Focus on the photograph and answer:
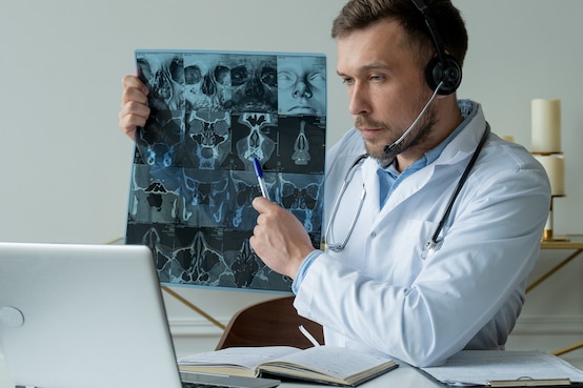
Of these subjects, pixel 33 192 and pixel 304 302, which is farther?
pixel 33 192

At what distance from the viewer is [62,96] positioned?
126 inches

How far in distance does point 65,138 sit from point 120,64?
350 millimetres

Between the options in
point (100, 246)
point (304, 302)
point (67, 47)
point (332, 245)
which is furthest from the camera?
point (67, 47)

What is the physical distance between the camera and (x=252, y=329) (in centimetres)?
222

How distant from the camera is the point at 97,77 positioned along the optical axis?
3.20 meters

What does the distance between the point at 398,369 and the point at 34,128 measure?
7.04ft

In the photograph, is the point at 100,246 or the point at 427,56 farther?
the point at 427,56

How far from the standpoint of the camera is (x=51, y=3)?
125 inches

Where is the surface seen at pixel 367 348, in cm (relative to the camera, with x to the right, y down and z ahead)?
(16, 32, 172)

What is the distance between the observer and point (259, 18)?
10.5ft

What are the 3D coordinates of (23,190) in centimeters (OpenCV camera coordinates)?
(-103, -1, 324)

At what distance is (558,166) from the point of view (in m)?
2.88

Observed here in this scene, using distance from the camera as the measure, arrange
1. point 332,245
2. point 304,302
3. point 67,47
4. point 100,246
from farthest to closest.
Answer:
point 67,47 > point 332,245 > point 304,302 > point 100,246

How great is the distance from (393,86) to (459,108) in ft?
0.86

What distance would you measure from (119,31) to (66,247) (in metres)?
2.21

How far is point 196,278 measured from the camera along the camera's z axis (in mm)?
2035

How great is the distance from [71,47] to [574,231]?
2.05 m

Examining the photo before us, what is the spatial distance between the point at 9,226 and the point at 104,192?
1.28 ft

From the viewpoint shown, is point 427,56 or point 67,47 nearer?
point 427,56

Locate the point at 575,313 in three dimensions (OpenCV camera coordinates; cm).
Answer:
(110, 47, 329)

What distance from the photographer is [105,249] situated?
3.62 feet

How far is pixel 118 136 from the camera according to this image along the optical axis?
10.5ft
